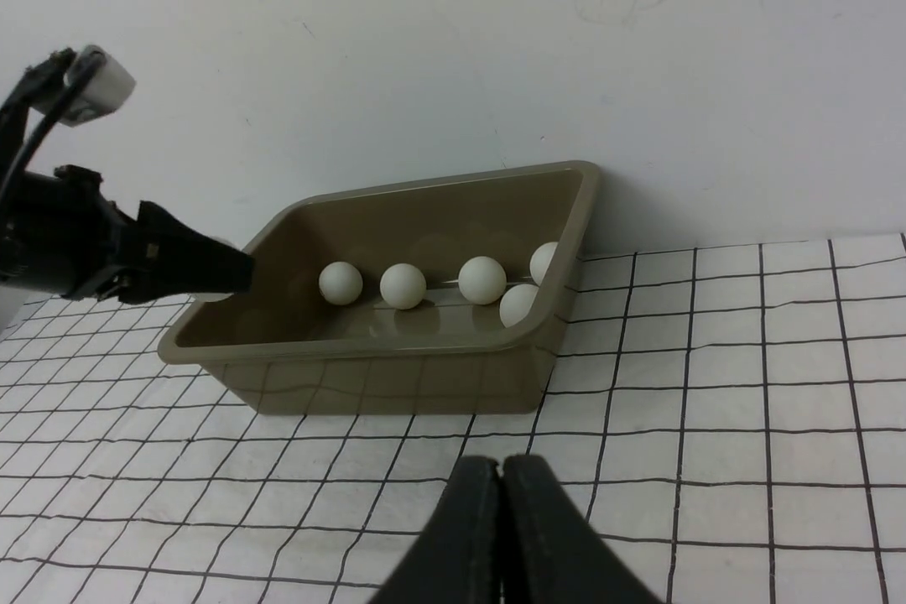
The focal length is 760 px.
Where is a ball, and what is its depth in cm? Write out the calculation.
Location: (483, 279)
Edge pixels: (471, 259), (492, 301)
Size in pixels = √((492 − 471)² + (301 − 259)²) = 47 px
True size ≈ 3.8 cm
Depth = focal length × true size / size in pixels = 760 × 3.8 / 47 = 61.4 cm
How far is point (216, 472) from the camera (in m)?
0.57
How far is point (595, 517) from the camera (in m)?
0.43
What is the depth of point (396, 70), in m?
0.60
